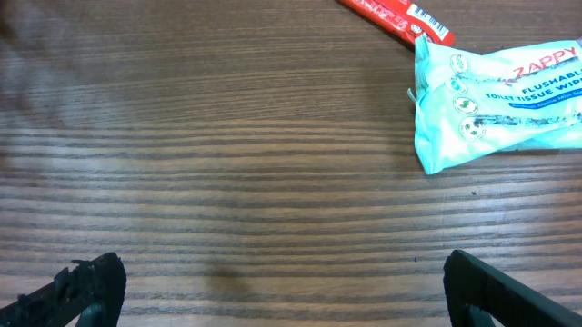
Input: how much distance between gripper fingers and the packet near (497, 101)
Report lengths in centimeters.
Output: 16.1 cm
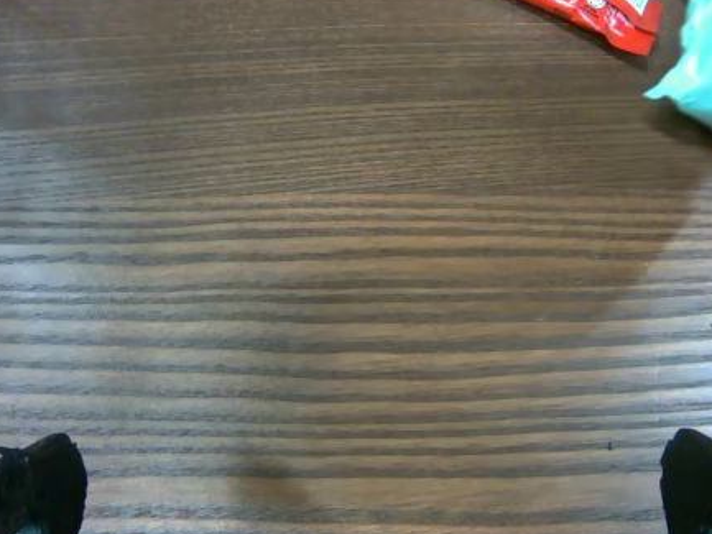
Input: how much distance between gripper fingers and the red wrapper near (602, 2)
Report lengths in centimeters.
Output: 19.6 cm
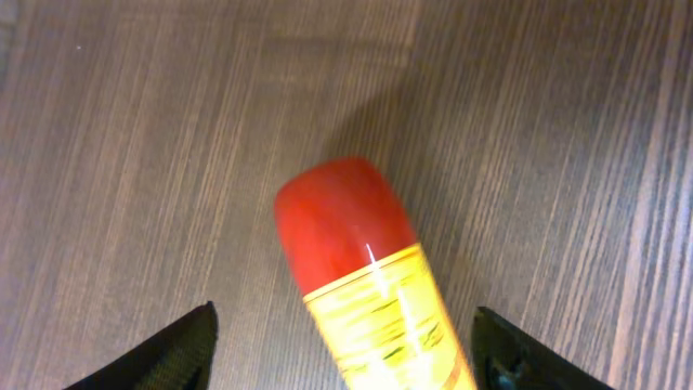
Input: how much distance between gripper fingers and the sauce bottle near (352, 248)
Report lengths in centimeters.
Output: 4.8 cm
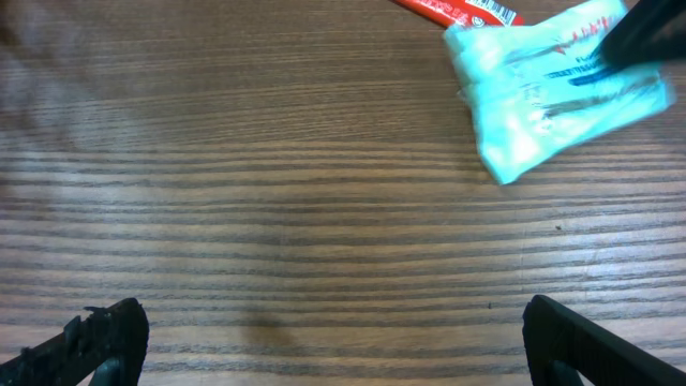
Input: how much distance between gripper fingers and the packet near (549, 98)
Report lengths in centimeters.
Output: 15.5 cm
